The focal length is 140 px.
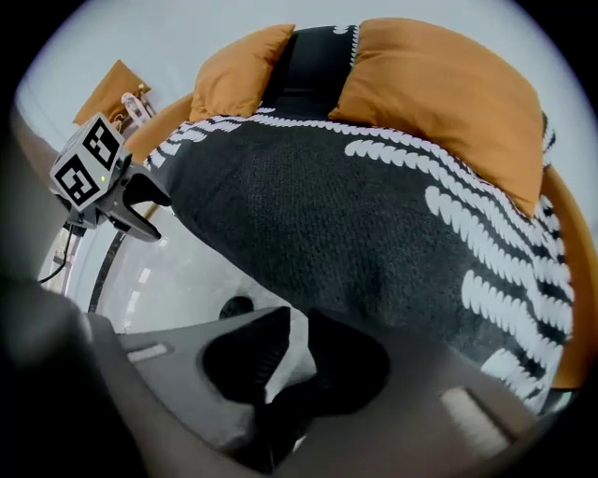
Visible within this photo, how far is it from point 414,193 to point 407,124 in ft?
0.590

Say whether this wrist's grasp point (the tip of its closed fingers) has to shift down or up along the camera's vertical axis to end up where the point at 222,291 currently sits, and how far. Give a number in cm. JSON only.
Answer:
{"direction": "down", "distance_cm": 17.5}

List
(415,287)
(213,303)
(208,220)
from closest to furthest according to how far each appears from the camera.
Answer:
(415,287)
(208,220)
(213,303)

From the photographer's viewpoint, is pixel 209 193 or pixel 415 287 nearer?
pixel 415 287

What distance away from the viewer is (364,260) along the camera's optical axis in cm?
11.7

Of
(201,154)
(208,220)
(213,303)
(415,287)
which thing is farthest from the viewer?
(213,303)

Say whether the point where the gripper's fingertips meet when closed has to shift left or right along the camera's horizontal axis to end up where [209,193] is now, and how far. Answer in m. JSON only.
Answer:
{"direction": "left", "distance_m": 0.143}

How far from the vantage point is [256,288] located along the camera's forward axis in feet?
1.725

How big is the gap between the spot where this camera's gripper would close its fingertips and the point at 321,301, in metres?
0.033

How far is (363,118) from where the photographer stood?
21.5cm

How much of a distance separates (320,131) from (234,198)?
200 mm

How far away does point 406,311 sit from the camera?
0.097 m

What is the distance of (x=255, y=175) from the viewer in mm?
194

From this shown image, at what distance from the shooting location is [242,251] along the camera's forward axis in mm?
168

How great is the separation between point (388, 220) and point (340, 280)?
2.92 inches

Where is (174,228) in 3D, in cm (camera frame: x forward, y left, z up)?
(70.4, 77.0, 6.0)

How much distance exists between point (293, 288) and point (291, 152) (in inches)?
7.92

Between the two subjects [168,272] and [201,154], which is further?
[168,272]

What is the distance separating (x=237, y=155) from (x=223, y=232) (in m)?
0.156

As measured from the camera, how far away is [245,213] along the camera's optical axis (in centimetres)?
17.3

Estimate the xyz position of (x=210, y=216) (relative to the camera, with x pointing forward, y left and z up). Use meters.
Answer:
(0.193, 0.135, 0.033)

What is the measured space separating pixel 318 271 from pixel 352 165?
14.5 cm

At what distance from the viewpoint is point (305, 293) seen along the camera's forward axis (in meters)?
0.131

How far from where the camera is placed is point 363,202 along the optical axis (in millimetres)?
138

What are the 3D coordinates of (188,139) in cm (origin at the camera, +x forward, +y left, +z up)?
(32.2, 34.9, 31.1)

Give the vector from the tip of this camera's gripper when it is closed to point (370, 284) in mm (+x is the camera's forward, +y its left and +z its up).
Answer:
(5, -69, 13)
